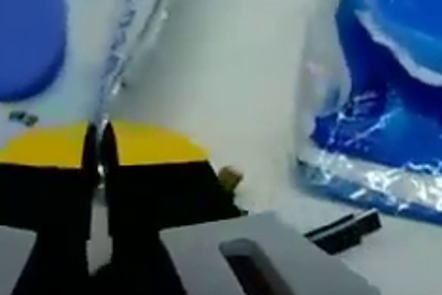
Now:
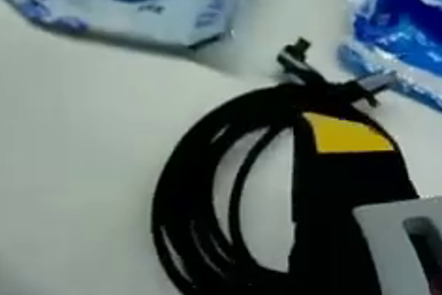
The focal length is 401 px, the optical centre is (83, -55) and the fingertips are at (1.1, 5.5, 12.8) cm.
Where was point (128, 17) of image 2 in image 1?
out of view
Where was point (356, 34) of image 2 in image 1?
[315, 145]
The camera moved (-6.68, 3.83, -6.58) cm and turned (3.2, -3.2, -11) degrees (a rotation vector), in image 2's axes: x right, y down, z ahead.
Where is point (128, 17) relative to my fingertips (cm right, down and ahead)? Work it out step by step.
Match in image 1: out of view, so can't triangulate
Depth by eye: about 21.7 cm
Right of the camera = (x - centre x) * depth / focal length = (128 - 83) * 21.7 / 401 = 2.4 cm
Down from the camera = (y - centre y) * depth / focal length = (17 - (-55)) * 21.7 / 401 = 3.9 cm
Offset = (right, down, depth) - fingertips = (2.4, 3.9, 21.7) - (1.1, 5.5, 12.8) = (1.3, -1.6, 8.9) cm
If I closed now, would that point be between the fingertips? no
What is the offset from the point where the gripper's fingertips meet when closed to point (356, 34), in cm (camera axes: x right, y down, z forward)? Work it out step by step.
Match in image 1: (315, 145)
Lens distortion: too large to triangulate
Depth by eye: about 15.9 cm
Right of the camera: about 13.3 cm
Down from the camera: about 4.4 cm
Offset = (right, down, depth) - fingertips = (13.3, 4.4, 15.9) - (1.1, 5.5, 12.8) = (12.2, -1.1, 3.1) cm
If I closed now, would that point be between the fingertips? no
